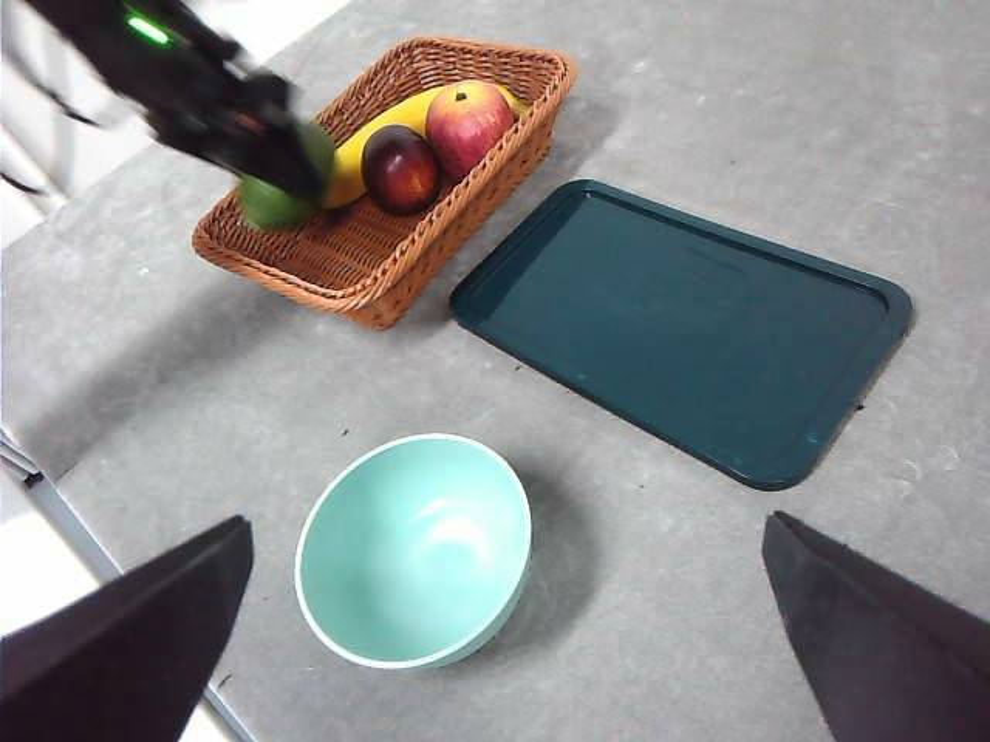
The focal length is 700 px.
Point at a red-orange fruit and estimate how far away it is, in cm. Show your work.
Position in the image: (467, 125)
Endpoints: (437, 150), (499, 88)
Size in pixels = √((499 - 437)² + (150 - 88)²) = 88 px
Physical size ≈ 6.6 cm
Distance from the camera = focal length × physical size / size in pixels = 700 × 6.6 / 88 = 52.5 cm
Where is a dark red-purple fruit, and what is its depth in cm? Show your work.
Position in the image: (399, 169)
Endpoints: (396, 125), (404, 213)
Size in pixels = √((404 - 396)² + (213 - 125)²) = 88 px
Physical size ≈ 6.5 cm
Distance from the camera = focal length × physical size / size in pixels = 700 × 6.5 / 88 = 51.7 cm
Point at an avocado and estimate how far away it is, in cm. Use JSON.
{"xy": [276, 203], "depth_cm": 52.3}
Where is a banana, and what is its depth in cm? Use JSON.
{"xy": [390, 116], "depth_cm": 58.2}
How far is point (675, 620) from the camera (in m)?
0.345
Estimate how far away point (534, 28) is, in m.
0.721
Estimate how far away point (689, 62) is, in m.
0.624
